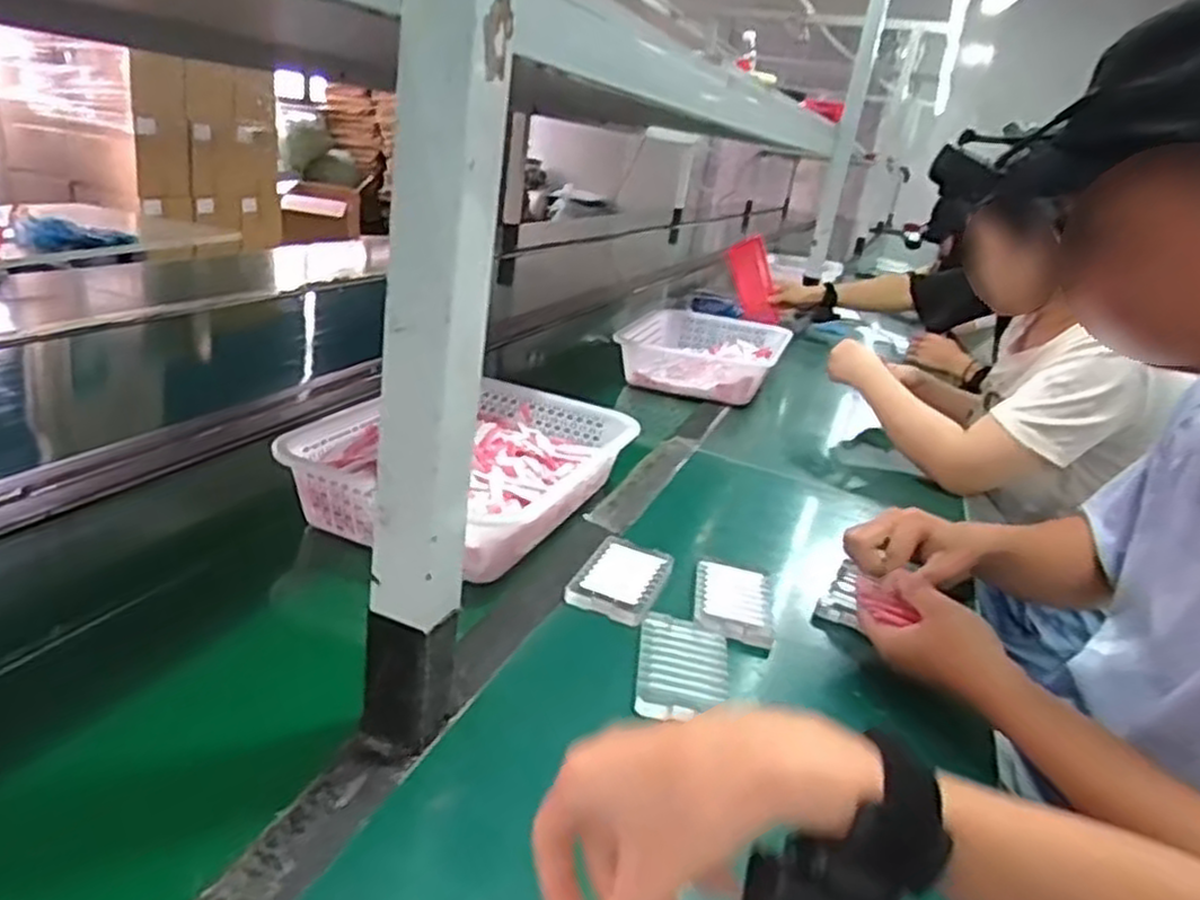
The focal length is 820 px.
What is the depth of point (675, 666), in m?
0.62
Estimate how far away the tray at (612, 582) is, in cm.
73.7
